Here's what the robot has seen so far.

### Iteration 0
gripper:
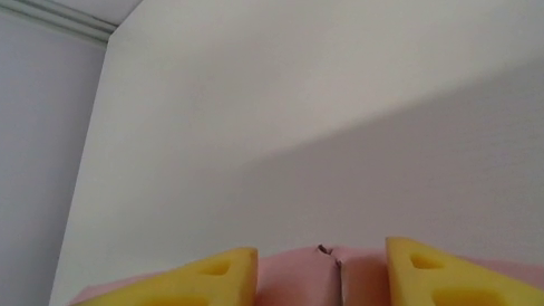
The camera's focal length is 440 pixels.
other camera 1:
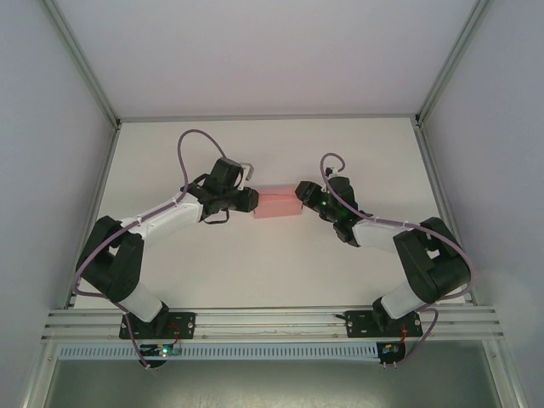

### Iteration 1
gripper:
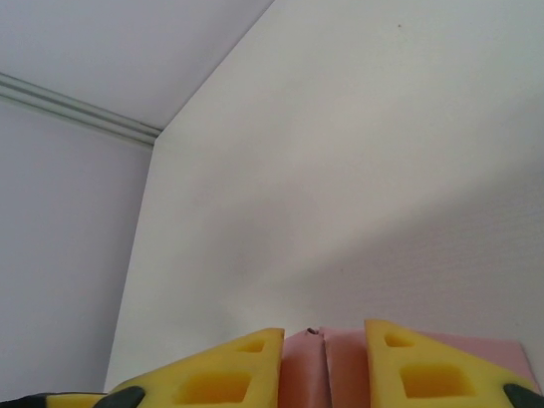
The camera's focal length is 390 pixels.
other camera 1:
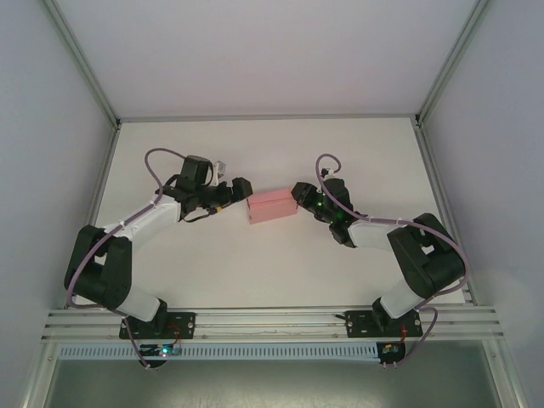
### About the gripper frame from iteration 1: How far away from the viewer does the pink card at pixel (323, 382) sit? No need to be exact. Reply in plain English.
Roughly 3 inches from the viewpoint.

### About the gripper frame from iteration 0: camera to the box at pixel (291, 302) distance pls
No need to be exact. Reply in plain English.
Depth: 3 inches.

